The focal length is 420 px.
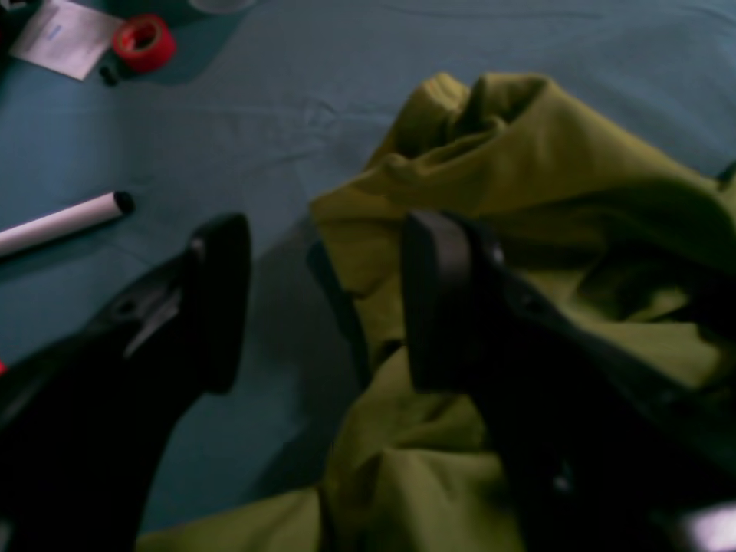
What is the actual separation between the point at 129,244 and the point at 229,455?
0.519ft

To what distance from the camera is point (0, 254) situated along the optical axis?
0.27 m

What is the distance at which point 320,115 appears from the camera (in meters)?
0.31

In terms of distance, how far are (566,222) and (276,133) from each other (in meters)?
0.20

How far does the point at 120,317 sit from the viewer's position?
0.07m

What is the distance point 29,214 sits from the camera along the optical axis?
0.29m

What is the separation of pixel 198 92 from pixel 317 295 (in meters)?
0.20

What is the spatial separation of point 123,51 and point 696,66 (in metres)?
0.42

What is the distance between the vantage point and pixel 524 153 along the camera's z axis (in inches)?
8.37

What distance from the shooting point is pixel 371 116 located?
304 mm

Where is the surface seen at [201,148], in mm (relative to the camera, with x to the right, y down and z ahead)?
(-124, -94, 301)

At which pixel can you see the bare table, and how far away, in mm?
(224, 116), 310 mm

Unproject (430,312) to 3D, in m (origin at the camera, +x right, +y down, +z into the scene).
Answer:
(0.013, 0.008, 0.090)

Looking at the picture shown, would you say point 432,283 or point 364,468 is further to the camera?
point 364,468

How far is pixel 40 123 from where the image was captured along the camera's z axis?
1.033ft

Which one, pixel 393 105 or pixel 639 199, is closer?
pixel 639 199

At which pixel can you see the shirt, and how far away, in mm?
(531, 152), 212 mm

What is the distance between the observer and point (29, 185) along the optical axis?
0.972 ft
